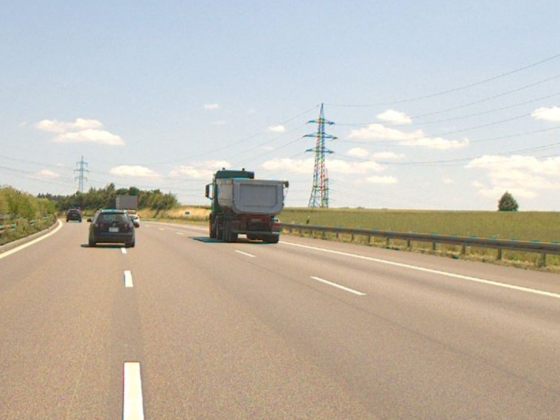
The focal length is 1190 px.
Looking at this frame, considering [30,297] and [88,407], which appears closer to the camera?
[88,407]

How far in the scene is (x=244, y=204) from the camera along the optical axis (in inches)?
2244

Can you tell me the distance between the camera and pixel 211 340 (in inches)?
577

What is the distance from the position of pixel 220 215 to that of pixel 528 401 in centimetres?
5672

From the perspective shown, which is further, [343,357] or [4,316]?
[4,316]

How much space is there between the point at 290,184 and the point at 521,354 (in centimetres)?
4402

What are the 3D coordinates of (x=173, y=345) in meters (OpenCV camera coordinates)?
(-1.26, 1.52, 14.00)

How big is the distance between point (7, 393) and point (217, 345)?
14.3 ft

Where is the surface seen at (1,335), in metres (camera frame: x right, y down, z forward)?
(-3.50, 1.50, 14.71)

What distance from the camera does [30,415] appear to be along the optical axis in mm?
8931

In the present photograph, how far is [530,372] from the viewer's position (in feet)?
39.4

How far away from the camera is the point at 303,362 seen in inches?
494

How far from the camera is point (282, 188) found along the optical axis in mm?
57473

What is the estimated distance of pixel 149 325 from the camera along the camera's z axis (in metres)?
16.3

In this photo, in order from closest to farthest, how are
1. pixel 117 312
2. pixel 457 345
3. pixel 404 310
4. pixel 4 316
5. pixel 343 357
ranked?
pixel 343 357, pixel 457 345, pixel 4 316, pixel 117 312, pixel 404 310

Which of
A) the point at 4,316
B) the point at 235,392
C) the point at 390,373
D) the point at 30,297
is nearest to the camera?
the point at 235,392

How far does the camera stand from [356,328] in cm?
1634

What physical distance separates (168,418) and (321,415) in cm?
119

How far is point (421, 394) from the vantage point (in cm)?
1046

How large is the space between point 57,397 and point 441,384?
3588mm

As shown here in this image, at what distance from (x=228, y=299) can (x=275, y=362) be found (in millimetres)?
8696

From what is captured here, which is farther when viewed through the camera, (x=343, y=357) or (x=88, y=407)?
(x=343, y=357)

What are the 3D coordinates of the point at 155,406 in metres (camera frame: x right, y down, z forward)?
(-1.01, 1.50, 9.51)
